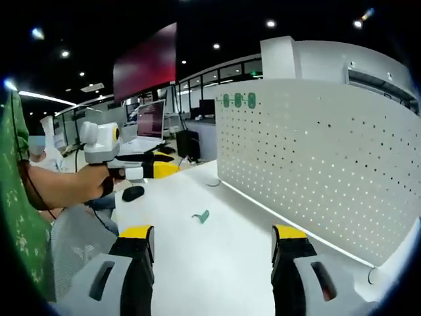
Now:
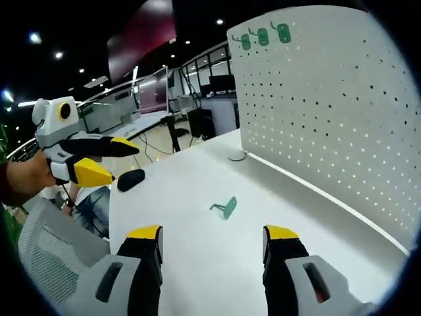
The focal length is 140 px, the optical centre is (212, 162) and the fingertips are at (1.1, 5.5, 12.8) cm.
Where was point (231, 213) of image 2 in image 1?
[205, 221]
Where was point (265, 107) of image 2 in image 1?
[235, 151]
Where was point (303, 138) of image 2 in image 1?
[266, 174]
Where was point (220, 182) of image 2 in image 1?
[199, 200]
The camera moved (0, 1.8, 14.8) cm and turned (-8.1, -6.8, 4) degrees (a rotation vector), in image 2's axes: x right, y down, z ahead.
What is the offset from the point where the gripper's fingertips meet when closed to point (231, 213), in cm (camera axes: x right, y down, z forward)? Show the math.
Same point in image 1: (205, 221)
Lens distortion: too large to triangulate
Depth ≈ 24.0 cm
Right of the camera ≈ 3.5 cm
Down from the camera ≈ 9.2 cm
From the fingertips = (right, down, depth) - fingertips = (3.5, 9.2, 24.0) - (1.1, 5.5, 12.8) = (2.4, 3.7, 11.2) cm
Between the fingers? no
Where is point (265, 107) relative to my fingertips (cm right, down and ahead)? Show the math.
Same point in image 1: (235, 151)
Lens distortion: too large to triangulate
Depth ≈ 28.0 cm
Right of the camera ≈ 11.9 cm
Down from the camera ≈ -12.5 cm
From the fingertips = (right, down, depth) - fingertips = (11.9, -12.5, 28.0) - (1.1, 5.5, 12.8) = (10.8, -18.0, 15.2) cm
Between the fingers? no
